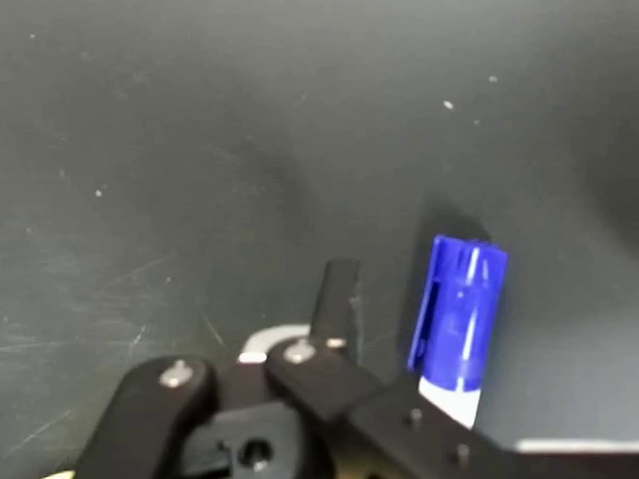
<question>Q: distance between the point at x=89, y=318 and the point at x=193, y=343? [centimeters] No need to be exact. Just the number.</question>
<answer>3</answer>
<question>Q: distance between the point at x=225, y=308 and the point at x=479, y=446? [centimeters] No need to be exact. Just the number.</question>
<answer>12</answer>
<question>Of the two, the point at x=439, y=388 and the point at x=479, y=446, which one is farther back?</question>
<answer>point at x=439, y=388</answer>
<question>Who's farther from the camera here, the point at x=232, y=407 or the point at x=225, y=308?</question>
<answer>point at x=225, y=308</answer>
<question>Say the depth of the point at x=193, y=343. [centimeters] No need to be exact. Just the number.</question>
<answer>20</answer>
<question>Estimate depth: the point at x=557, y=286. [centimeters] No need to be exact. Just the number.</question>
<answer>18</answer>
